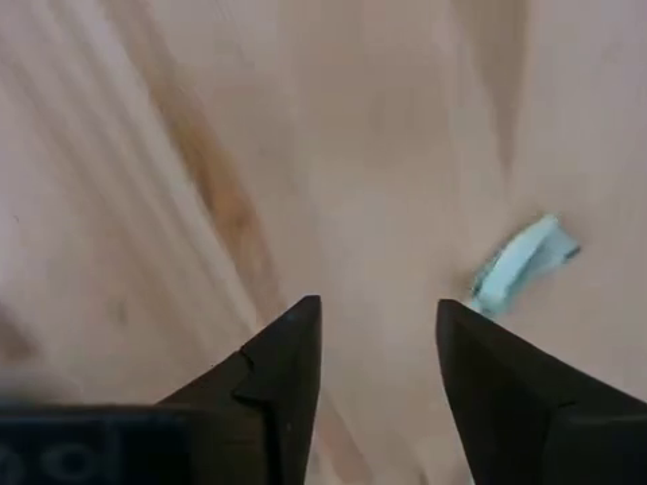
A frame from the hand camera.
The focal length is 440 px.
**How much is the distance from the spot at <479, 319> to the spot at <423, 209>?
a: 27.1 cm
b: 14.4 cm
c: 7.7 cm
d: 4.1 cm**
c

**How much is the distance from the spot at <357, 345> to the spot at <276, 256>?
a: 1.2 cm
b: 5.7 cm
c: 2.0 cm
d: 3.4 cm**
b

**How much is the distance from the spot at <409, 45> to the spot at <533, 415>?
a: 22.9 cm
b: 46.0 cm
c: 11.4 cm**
c

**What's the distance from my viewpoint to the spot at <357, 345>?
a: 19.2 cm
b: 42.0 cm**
a

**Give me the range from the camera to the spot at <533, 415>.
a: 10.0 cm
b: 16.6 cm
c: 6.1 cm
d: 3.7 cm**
c

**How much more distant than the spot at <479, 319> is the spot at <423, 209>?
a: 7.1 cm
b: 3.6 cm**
a

